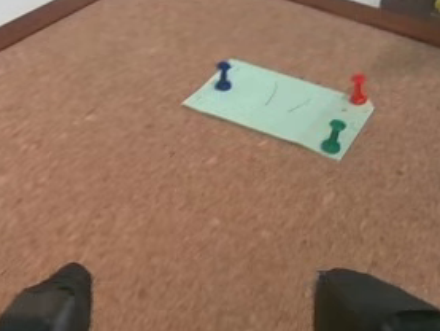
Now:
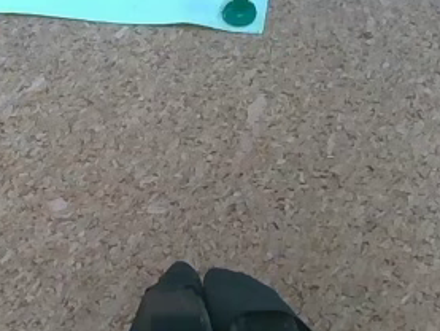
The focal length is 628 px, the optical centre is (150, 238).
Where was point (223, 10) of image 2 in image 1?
[322, 143]
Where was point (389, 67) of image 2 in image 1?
[407, 192]
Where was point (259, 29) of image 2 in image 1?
[340, 157]
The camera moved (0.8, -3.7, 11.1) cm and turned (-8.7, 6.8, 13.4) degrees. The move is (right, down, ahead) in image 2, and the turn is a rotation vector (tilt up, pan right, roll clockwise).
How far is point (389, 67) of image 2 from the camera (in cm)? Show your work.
In image 1: (407, 192)
Lens distortion: small
Corrected for the turn = (407, 192) rotated by (8.7, -6.8, -13.4) degrees = (302, 49)
Disparity in x = 302 − 389 = -87 px
Pixels from centre = 302 − 150 = 152 px
Depth = (focal length × move right − pixels from centre × move ahead) / disparity = (628 × 0.8 − 152 × 11.1) / (-87) = (502.4 − 1687.2) / (-87) = -1184.8 / (-87) = 13.6 cm
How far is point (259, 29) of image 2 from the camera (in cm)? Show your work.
In image 1: (340, 157)
Lens distortion: small
Corrected for the turn = (340, 157) rotated by (8.7, -6.8, -13.4) degrees = (232, 27)
Disparity in x = 232 − 259 = -27 px
Pixels from centre = 232 − 150 = 82 px
Depth = (focal length × move right − pixels from centre × move ahead) / disparity = (628 × 0.8 − 82 × 11.1) / (-27) = (502.4 − 910.2) / (-27) = -407.8 / (-27) = 15.1 cm
